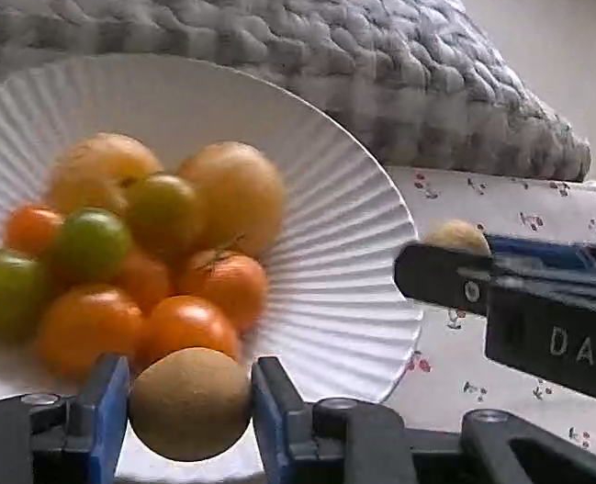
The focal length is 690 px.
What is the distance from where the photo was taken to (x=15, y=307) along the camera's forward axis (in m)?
0.21

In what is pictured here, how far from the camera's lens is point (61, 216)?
10.06 inches

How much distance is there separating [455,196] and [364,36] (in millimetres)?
104

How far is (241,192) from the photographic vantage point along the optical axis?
273mm

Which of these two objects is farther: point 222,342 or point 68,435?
point 222,342

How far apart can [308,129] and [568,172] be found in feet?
0.73

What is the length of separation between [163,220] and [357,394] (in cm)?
9.4

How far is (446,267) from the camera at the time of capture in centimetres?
19.4

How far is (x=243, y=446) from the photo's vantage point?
0.21 meters

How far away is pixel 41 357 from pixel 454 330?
19.8 cm

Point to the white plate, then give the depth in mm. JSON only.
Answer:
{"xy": [370, 220], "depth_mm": 301}

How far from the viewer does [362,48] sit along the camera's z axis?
369mm

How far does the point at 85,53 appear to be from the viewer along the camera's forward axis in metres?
0.31

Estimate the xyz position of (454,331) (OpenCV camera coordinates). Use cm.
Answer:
(7.8, 4.4, 33.0)

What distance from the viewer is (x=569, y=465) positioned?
85 mm

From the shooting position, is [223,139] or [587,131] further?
[587,131]

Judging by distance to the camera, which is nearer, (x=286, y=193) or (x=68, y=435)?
(x=68, y=435)

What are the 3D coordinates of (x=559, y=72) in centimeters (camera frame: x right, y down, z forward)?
(59.6, -36.7, 142.2)

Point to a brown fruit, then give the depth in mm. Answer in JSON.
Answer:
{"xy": [188, 404], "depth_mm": 138}
